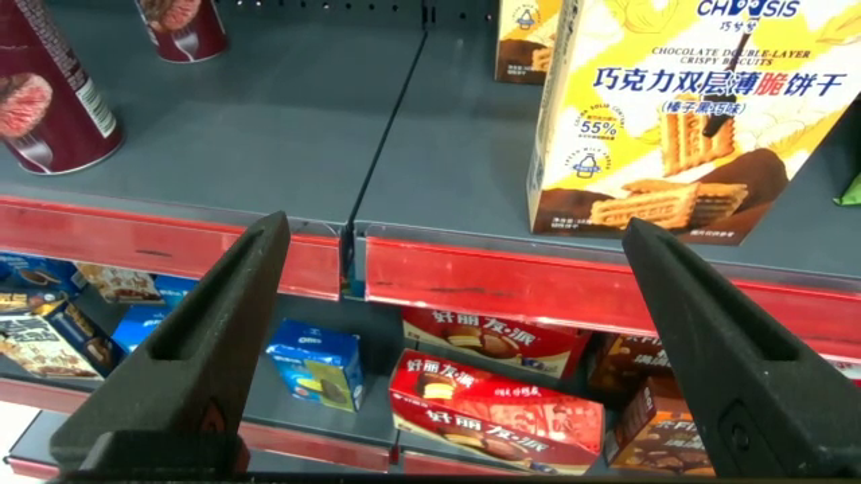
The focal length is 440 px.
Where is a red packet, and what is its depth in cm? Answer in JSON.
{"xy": [499, 402], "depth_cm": 50.6}
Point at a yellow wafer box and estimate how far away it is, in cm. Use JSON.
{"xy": [674, 114], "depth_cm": 19.4}
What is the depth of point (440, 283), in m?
0.26
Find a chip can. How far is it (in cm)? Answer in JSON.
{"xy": [47, 93], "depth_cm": 26.8}
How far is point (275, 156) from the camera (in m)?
0.31
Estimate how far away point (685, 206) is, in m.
0.23
